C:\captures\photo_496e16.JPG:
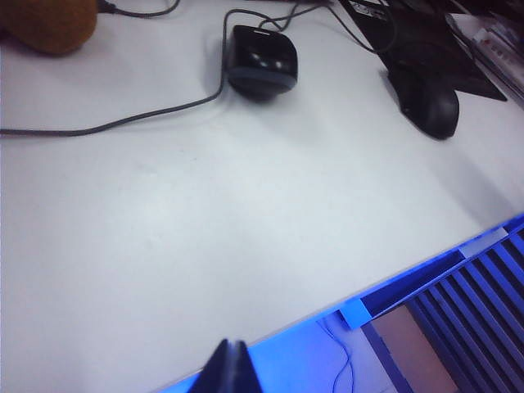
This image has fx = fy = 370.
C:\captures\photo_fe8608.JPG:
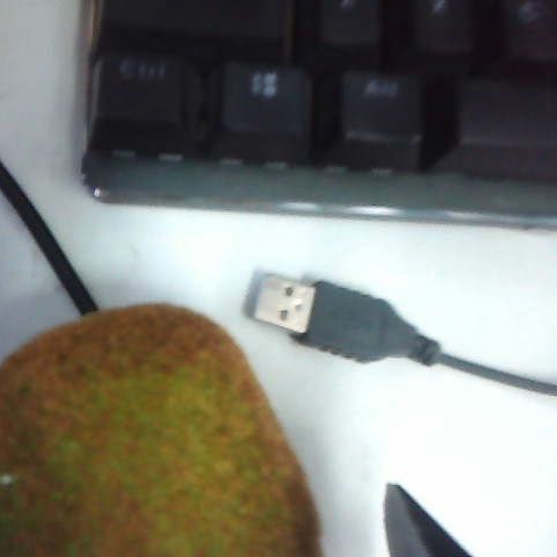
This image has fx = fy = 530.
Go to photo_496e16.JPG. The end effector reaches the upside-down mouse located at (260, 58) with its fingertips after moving 0 centimeters to the right, 4 centimeters up and 22 centimeters forward.
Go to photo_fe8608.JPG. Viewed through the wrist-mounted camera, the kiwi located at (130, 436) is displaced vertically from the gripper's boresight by 2 centimeters up.
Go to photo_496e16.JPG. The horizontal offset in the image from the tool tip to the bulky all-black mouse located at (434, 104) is 18 centimeters to the right.
